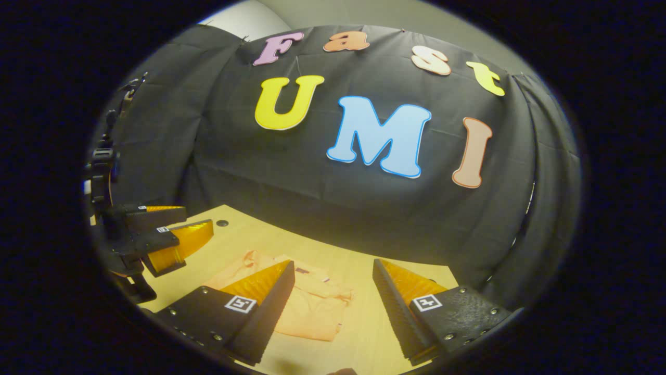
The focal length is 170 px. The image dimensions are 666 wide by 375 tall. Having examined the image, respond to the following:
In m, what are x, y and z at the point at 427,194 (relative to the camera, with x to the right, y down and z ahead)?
(0.348, 0.012, 0.545)

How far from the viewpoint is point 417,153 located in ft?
1.740

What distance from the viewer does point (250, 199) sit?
712mm

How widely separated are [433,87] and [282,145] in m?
0.683

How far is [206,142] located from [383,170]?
971 millimetres

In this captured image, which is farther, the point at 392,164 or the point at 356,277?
the point at 392,164

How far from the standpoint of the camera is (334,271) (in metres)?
0.471

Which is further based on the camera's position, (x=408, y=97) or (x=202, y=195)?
(x=202, y=195)

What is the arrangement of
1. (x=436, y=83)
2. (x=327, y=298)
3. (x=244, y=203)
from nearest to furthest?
(x=327, y=298)
(x=436, y=83)
(x=244, y=203)

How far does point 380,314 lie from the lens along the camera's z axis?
0.308 m

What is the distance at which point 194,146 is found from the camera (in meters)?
0.760

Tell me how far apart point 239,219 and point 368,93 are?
79.3cm

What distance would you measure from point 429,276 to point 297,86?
1009mm

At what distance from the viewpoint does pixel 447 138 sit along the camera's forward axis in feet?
1.591

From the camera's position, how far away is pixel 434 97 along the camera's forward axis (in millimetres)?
456

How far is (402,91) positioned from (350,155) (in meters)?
0.362

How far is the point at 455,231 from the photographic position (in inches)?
20.91

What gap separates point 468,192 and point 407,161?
0.296 meters

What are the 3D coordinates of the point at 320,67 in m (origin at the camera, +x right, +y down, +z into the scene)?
(-0.057, -0.604, 0.527)

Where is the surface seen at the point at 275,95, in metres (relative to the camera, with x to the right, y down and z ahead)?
(-0.254, -0.477, 0.584)

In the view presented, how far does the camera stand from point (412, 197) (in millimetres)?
561

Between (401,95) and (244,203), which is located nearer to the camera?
(401,95)

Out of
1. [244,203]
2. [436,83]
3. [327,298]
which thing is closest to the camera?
[327,298]
